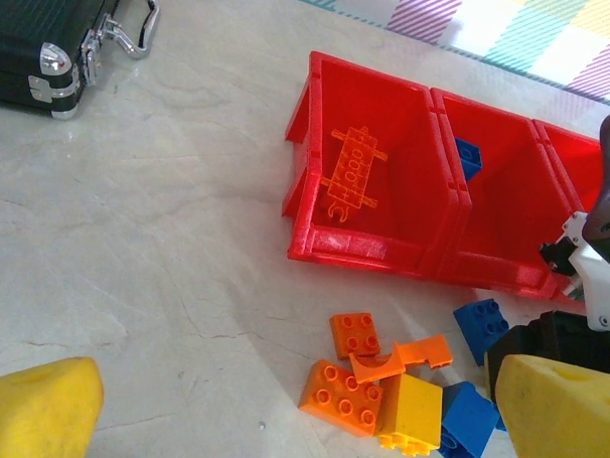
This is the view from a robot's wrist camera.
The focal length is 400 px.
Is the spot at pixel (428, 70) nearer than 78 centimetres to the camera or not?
Yes

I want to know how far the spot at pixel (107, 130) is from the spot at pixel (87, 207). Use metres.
Around 0.079 metres

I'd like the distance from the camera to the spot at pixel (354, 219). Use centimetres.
Around 35.8 centimetres

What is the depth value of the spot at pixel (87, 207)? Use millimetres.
Around 285 millimetres

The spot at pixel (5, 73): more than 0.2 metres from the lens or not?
Yes

